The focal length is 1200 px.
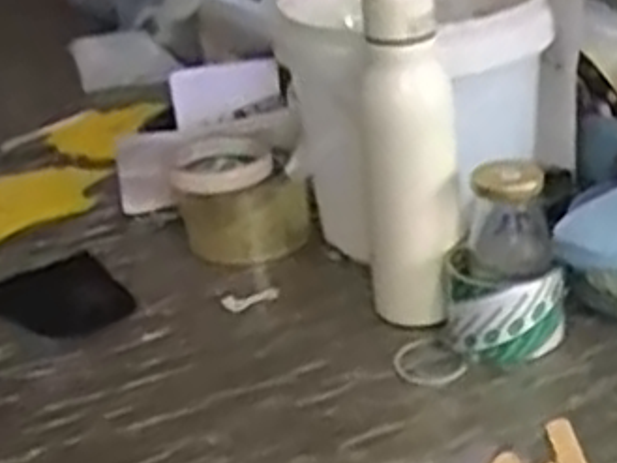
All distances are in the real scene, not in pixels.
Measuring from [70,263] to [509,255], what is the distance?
0.385 m

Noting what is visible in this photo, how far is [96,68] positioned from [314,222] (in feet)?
2.018

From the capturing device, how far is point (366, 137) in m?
0.851

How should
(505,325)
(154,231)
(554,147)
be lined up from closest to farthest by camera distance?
(505,325) → (554,147) → (154,231)

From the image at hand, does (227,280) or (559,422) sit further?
(227,280)

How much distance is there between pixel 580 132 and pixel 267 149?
0.842ft

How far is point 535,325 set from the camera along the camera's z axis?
2.599 feet

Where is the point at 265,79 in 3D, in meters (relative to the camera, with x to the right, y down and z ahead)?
(-0.038, -0.138, 1.112)

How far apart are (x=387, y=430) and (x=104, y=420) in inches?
7.38

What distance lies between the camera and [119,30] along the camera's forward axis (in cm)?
153.9

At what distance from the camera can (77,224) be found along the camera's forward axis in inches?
42.55

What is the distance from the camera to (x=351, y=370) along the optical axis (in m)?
0.813

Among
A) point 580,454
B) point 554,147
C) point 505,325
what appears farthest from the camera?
point 554,147

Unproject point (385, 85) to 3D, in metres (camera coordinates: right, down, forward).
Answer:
(0.052, -0.098, 0.810)

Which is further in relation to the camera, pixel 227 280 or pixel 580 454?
pixel 227 280

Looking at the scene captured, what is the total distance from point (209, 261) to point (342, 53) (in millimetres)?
233

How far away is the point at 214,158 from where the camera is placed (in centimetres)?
101.2

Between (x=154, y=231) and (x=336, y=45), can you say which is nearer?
(x=336, y=45)

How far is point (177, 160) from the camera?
1.020m

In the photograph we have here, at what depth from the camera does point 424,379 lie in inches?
31.48

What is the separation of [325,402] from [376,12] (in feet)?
0.840

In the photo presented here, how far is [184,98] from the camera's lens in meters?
1.138

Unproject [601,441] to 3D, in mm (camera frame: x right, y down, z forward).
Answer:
(179, 129, 717)
